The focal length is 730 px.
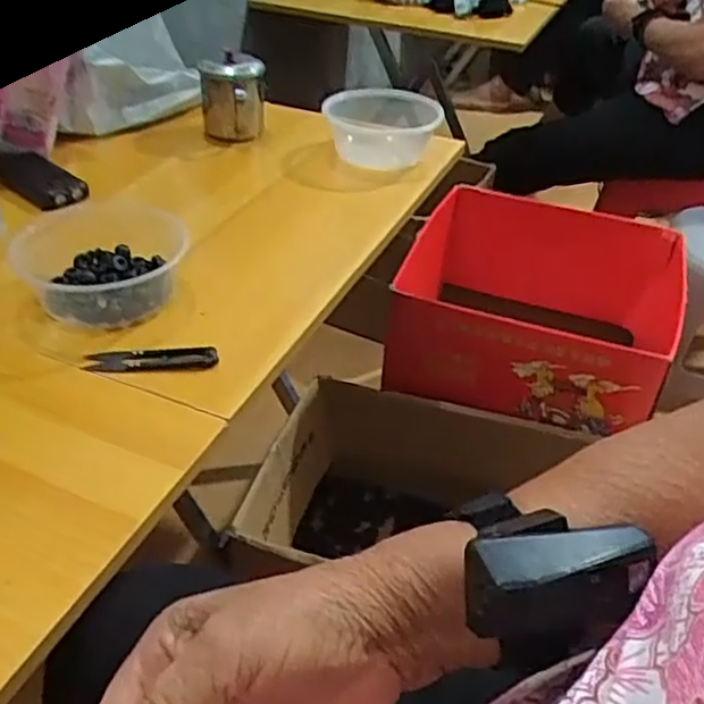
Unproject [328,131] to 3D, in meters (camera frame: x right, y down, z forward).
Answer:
(-0.028, -0.267, 0.885)

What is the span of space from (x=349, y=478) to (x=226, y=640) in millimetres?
843

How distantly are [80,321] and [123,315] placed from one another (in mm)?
35

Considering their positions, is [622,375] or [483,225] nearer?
[622,375]

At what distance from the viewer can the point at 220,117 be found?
2.875 ft

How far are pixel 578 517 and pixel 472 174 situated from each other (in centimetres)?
120.3

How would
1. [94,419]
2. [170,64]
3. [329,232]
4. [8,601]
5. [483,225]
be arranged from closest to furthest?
[8,601] → [94,419] → [329,232] → [170,64] → [483,225]

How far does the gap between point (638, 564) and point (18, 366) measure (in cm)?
47.0

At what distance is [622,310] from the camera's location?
120.9cm

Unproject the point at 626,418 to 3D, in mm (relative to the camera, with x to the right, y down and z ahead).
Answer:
(341, 83, 910)

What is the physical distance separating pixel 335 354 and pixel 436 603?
104.0cm

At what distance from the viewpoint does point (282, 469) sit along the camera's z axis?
2.927ft

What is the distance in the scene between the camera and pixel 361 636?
0.873 feet

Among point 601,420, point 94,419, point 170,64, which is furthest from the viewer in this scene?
point 170,64

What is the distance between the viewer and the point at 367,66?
165.7cm

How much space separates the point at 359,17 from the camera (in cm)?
140.1

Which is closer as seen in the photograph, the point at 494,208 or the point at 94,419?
the point at 94,419

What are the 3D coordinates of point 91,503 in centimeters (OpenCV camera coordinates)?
(-16.5, 9.6, 46.3)

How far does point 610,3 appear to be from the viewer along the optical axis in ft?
4.412

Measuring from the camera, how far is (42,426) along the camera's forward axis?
512 mm

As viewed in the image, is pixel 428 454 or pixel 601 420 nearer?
pixel 601 420

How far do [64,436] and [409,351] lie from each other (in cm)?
53.0

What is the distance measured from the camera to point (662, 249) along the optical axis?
1127 millimetres
